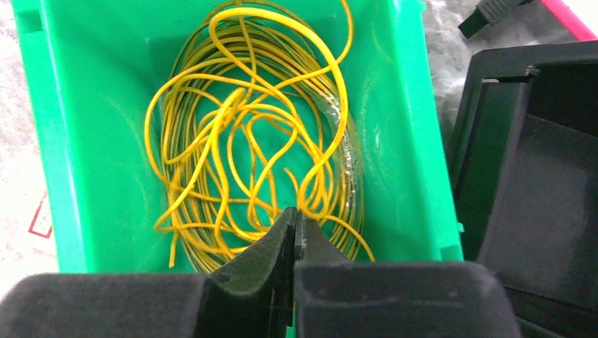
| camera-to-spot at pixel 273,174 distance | 17.7 cm |
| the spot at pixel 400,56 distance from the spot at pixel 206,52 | 9.9 cm |
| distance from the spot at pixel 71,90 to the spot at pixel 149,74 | 6.8 cm |
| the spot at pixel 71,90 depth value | 10.4 cm |
